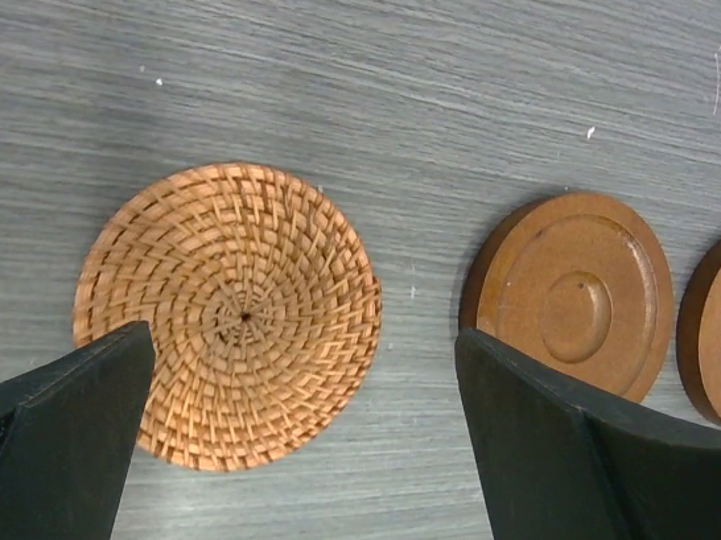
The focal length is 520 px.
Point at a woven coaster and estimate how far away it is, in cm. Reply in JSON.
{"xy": [250, 280], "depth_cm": 18.0}
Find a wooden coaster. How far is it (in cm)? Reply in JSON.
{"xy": [569, 280], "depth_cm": 22.3}
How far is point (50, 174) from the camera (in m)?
0.162
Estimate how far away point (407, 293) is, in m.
0.205
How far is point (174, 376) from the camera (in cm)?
17.2
